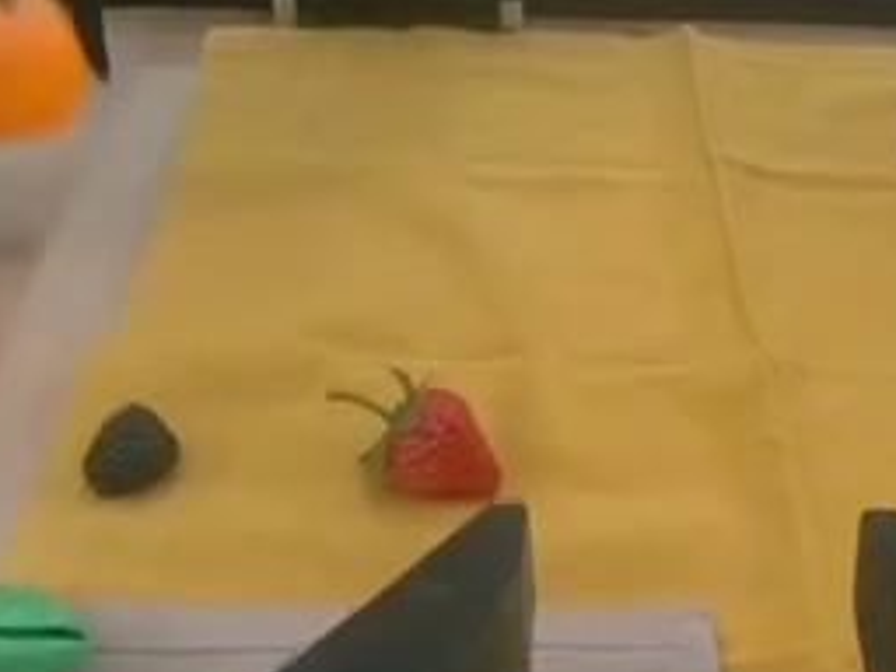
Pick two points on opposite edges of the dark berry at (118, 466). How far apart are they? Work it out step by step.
True span ~ 2.7 cm
Opposite edges: (93, 492), (162, 423)
Span in pixels = sqrt((162 - 93)**2 + (492 - 423)**2) = 98 px
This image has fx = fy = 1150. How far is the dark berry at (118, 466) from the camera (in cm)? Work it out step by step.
Distance = focal length * true span / span in pixels = 1150 * 2.7 / 98 = 31.7 cm
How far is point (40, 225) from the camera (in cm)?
42.2
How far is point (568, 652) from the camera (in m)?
0.296
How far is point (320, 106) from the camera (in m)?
0.490
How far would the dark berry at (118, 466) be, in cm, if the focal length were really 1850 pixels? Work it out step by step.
Distance = focal length * true span / span in pixels = 1850 * 2.7 / 98 = 51.0 cm
